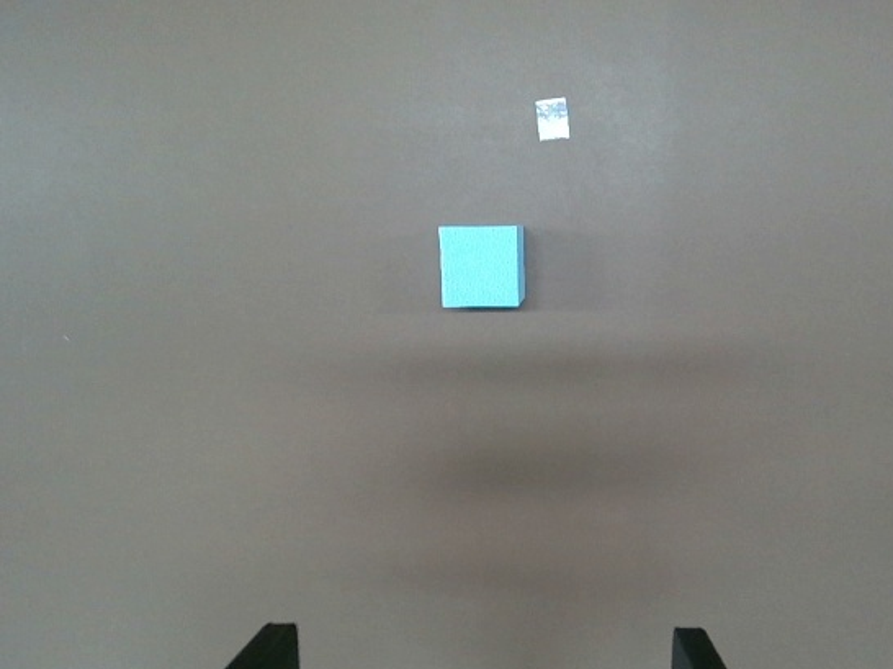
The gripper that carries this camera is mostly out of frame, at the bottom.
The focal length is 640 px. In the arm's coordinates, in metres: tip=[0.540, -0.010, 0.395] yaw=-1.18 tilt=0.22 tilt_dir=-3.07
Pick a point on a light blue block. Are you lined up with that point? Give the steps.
Light blue block: pixel (481, 257)
Spot straight below the gripper: (548, 335)
Gap right in the image ~ -0.048 m
Gap up in the image ~ 0.071 m
Image right, in the arm's axes = (cos(yaw), sin(yaw)) = (cos(-1.18), sin(-1.18)) = (0.381, -0.925)
Image up, in the arm's axes = (-sin(yaw), cos(yaw)) = (0.925, 0.381)
Move = gap right * image right + gap up * image up = -0.048 * (0.381, -0.925) + 0.071 * (0.925, 0.381) = (0.047, 0.071) m
Goal = tip + move = (0.540, -0.010) + (0.047, 0.071) = (0.587, 0.061) m
Distance to move = sqrt(0.047**2 + 0.071**2) = 0.085 m
Lined up (within 0.02 m)? 0.085 >= 0.02, so no
